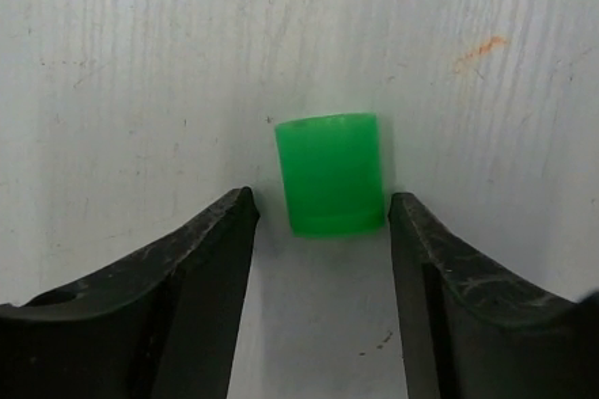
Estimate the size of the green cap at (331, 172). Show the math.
True span ≈ 3.2 cm
Endpoints: (325, 117), (338, 235)
Span in the image = sqrt((338 - 325)^2 + (235 - 117)^2) = 119 px
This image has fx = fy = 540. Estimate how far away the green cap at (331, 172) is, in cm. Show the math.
Distance = focal length * true span / span in the image = 540 * 3.2 / 119 = 14.5 cm
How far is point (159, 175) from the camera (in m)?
0.152
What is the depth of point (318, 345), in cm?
16.1
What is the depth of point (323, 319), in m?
0.159
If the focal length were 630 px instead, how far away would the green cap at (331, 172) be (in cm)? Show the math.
Distance = focal length * true span / span in the image = 630 * 3.2 / 119 = 16.9 cm
